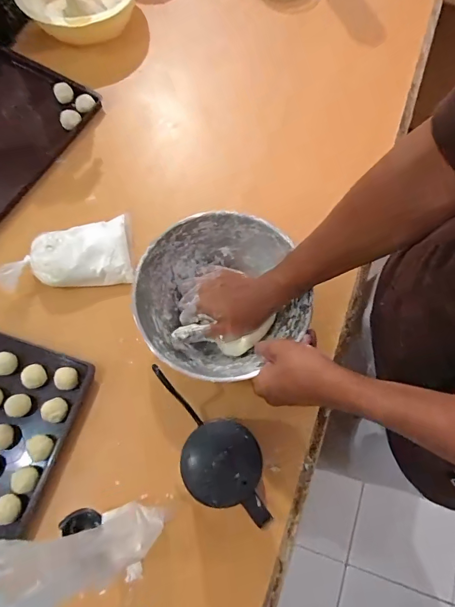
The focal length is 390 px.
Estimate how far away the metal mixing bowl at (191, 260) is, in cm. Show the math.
Opposite edges: (133, 296), (313, 297)
Actual size ≈ 24.0 cm
Size in pixels = sqrt((313 - 133)^2 + (297 - 296)^2) = 180 px
Depth = focal length * actual size / size in pixels = 390 * 24.0 / 180 = 52.0 cm
